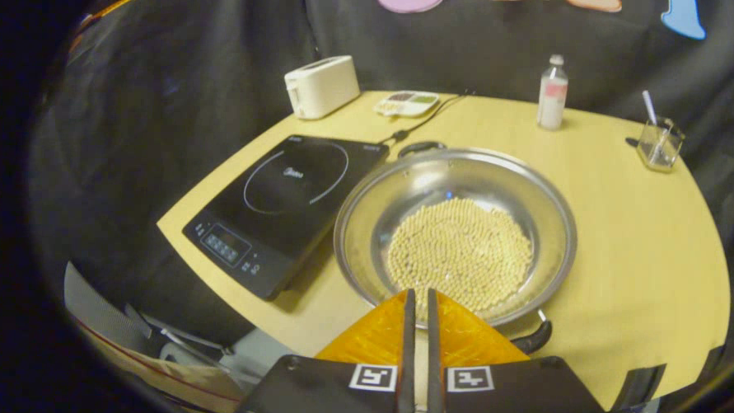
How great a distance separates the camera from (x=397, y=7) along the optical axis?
22.82 inches

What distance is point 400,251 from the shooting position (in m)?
0.336

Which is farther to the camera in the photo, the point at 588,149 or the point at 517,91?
the point at 517,91

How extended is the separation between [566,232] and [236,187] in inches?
20.67

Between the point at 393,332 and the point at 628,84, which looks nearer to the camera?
the point at 393,332

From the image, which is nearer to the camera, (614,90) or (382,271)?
(382,271)

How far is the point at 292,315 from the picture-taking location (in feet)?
1.003

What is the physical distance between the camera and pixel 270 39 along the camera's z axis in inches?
27.98

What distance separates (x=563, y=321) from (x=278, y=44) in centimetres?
110.0

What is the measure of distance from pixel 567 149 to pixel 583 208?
19.6 cm

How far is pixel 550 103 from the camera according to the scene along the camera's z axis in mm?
432

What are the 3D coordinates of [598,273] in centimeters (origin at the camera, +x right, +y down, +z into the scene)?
(27.7, 10.6, 22.6)

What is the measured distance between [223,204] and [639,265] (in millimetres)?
662

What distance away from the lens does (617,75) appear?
37.4 centimetres

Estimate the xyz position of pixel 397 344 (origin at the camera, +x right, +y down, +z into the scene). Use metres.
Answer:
(0.009, 0.062, 0.092)

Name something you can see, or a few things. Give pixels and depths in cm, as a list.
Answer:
- pot (455, 237): 33.3 cm
- small divided dish (408, 102): 67.6 cm
- induction cooktop (286, 208): 38.7 cm
- white toaster (321, 86): 67.4 cm
- bottle (552, 94): 41.5 cm

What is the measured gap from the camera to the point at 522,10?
1.328ft

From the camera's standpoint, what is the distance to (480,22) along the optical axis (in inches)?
19.77
